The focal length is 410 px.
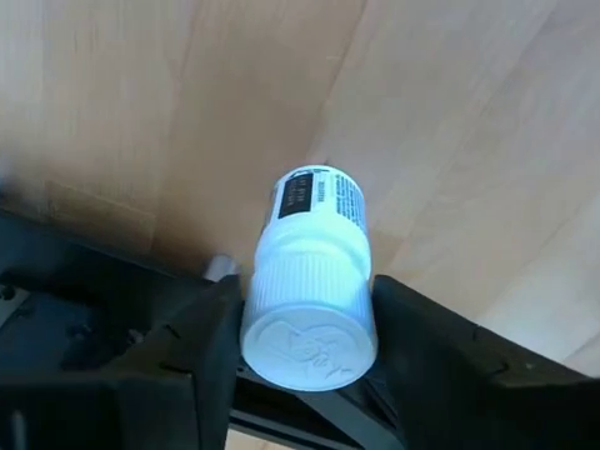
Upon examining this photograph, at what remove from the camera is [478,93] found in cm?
12.6

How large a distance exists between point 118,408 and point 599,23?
141mm

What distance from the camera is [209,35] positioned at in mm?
125

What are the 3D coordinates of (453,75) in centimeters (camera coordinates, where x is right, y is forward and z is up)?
(4.5, 12.4, 4.4)

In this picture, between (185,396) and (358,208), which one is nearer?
(185,396)

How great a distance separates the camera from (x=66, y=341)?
145mm

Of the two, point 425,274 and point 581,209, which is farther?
point 425,274

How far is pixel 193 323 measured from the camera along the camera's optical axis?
75 millimetres

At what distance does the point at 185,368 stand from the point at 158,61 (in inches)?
4.30

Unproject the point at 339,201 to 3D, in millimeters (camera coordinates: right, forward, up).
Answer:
(12, 125, 7)

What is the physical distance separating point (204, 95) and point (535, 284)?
0.147 metres

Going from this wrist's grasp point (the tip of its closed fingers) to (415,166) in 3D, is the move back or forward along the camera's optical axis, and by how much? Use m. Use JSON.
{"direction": "forward", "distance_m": 0.034}

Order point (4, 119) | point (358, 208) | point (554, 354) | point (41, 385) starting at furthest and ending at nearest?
point (554, 354)
point (4, 119)
point (358, 208)
point (41, 385)

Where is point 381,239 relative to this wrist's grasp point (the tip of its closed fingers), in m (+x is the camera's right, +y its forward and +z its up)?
(0.031, 0.055, 0.014)

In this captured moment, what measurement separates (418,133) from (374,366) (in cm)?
7.7

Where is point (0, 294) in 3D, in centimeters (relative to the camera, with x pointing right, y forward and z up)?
(-11.6, 14.7, -2.7)

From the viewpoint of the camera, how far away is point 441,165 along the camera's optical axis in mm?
142

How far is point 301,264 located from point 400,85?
6.6 centimetres

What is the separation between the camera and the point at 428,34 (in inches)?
4.65

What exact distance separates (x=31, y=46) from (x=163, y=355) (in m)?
0.131

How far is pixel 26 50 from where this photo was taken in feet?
0.444

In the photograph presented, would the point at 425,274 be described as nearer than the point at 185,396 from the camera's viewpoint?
No

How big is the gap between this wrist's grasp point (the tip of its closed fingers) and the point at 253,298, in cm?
1.6

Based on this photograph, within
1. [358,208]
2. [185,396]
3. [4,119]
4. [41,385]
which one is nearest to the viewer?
[41,385]

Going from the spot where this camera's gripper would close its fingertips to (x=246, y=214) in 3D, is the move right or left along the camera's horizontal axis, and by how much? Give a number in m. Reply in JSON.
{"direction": "left", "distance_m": 0.024}

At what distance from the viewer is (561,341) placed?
0.185 m

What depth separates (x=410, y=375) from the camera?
85mm
